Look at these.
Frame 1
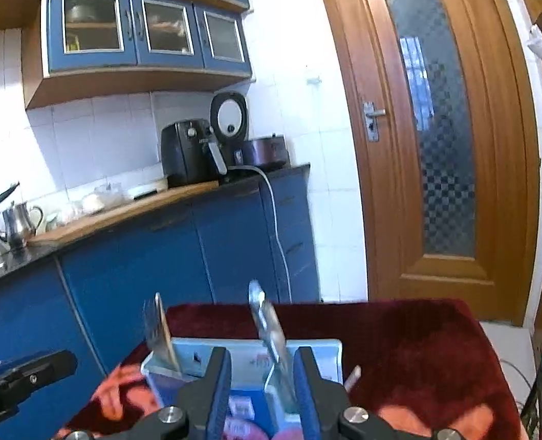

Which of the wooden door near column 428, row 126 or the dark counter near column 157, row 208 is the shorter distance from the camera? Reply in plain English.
It looks like the dark counter is nearer.
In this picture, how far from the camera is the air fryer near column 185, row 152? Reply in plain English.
122.5cm from the camera.
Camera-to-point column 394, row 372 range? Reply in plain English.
Around 34.3cm.
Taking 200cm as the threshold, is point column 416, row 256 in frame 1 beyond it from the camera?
no
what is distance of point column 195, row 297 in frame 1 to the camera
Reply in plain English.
The depth is 99.6cm.
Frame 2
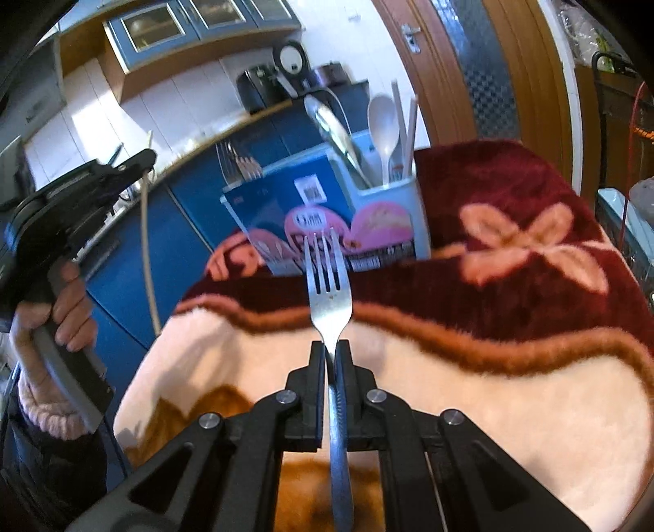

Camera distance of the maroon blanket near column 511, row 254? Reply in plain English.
Estimated at 17.0cm.
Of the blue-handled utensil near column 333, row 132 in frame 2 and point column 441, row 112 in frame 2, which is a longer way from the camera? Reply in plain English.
Point column 441, row 112 in frame 2 is the farther one.
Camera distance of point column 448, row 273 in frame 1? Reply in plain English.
I'd say 131.0cm.
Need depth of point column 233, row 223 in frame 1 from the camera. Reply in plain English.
I'd say 117.1cm.
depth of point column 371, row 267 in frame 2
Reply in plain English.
23.3cm or so.
